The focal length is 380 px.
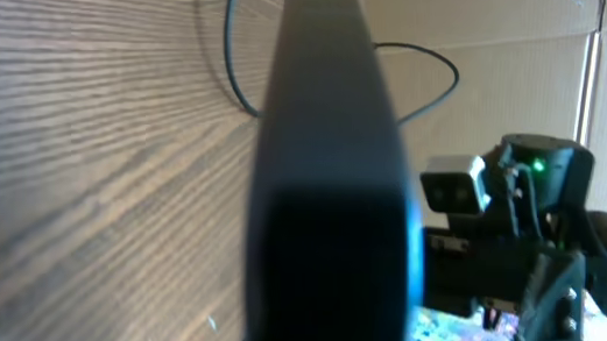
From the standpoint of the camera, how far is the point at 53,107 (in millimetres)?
159

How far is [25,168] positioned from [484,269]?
30.0 centimetres

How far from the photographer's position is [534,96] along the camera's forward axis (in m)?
0.813

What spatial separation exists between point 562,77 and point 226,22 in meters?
0.774

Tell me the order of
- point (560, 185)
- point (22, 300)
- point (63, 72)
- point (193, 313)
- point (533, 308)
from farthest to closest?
point (560, 185), point (193, 313), point (533, 308), point (63, 72), point (22, 300)

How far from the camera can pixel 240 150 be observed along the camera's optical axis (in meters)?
0.312

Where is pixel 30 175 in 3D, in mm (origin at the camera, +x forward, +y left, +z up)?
(149, 110, -2)

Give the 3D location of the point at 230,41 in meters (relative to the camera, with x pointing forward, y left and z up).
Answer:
(0.293, 0.056, 0.099)

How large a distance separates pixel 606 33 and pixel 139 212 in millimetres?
914

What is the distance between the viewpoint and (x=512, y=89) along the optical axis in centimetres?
82.4

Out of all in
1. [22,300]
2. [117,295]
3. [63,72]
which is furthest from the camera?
[117,295]

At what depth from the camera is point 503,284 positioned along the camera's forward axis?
28.3 cm

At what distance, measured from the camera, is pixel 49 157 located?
0.514 ft

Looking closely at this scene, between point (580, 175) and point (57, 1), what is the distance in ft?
1.271

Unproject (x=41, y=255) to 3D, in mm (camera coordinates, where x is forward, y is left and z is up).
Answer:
(152, 109, -35)

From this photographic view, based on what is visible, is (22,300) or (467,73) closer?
(22,300)

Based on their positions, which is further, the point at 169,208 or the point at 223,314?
the point at 223,314

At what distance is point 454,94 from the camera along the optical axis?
0.865 metres

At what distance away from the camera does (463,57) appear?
33.07 inches

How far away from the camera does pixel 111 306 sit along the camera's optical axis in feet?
0.604

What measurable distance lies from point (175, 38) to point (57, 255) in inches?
5.66

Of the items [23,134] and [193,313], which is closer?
[23,134]

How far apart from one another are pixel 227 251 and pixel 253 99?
0.438ft
